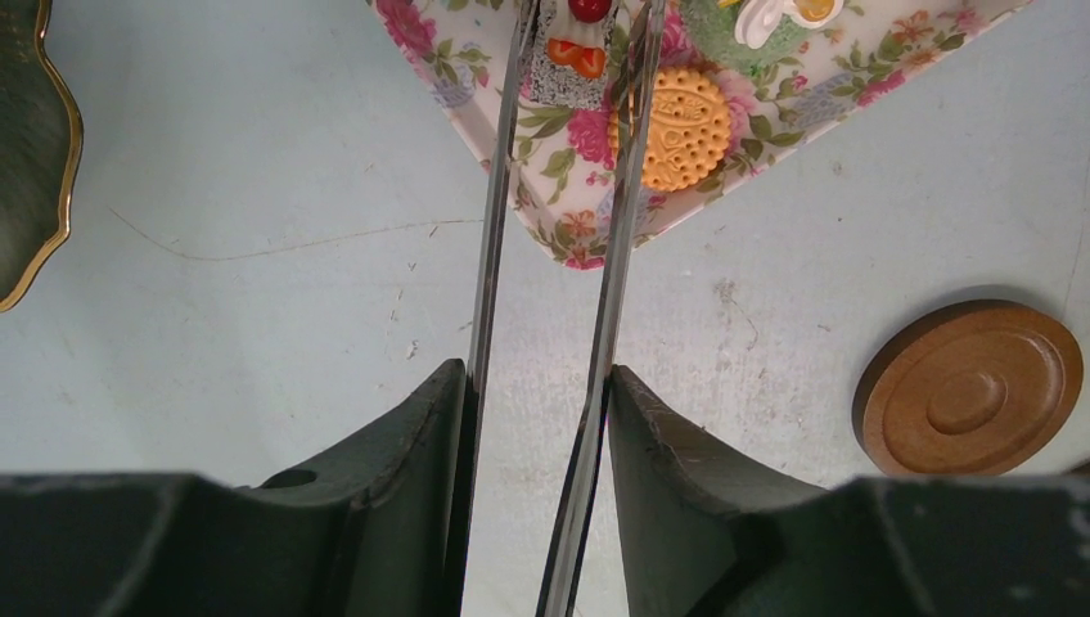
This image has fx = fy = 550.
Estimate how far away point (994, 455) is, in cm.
29.6
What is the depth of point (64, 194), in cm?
19.6
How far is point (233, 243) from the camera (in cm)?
24.5
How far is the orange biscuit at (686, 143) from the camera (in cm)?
21.0
